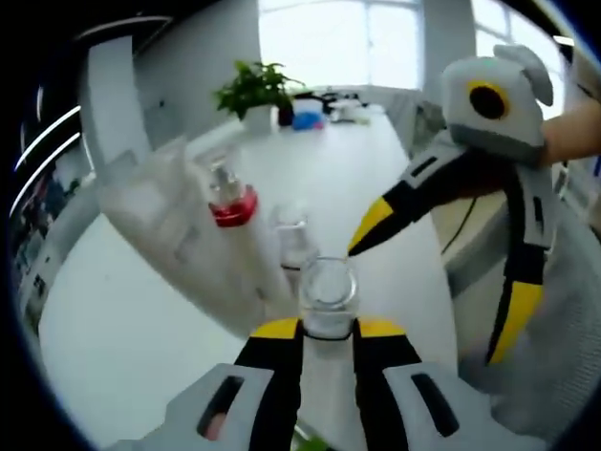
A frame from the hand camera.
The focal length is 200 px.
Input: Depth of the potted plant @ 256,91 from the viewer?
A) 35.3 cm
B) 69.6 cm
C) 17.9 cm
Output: B)
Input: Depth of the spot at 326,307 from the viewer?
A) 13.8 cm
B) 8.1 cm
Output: B)
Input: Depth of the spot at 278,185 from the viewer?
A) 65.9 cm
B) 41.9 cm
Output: B)
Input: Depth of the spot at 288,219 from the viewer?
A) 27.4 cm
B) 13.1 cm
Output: B)
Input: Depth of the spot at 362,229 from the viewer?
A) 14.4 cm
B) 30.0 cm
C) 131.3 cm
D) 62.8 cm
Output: A)
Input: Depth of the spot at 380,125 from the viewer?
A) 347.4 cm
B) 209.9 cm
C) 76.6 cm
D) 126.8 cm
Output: C)
